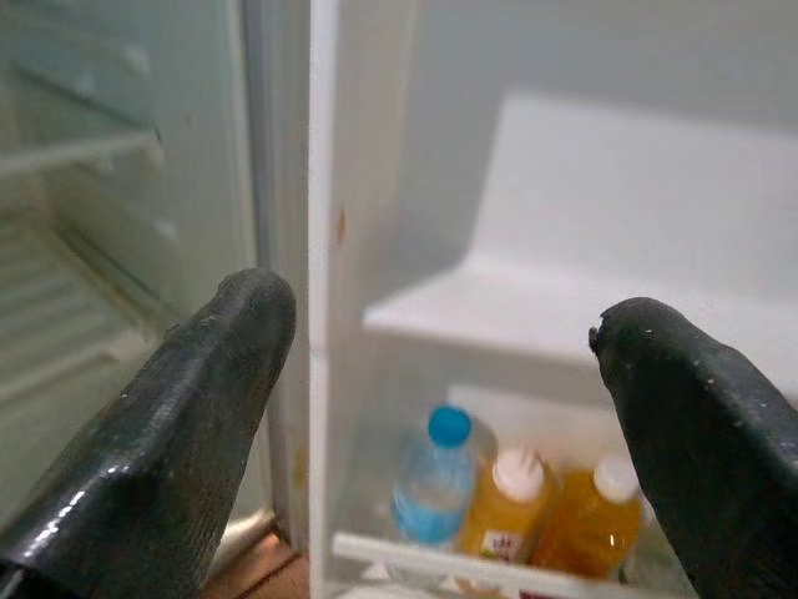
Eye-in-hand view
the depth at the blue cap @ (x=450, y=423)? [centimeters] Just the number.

34.2

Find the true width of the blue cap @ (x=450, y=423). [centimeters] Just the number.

2.8

